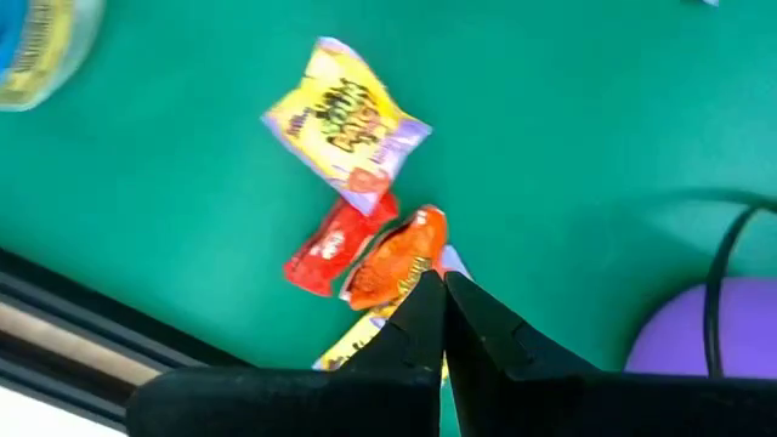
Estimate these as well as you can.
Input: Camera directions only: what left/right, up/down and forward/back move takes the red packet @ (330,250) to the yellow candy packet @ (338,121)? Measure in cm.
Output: Right: 0.7cm / up: 7.5cm / back: 1.6cm
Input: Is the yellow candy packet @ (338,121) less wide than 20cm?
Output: Yes
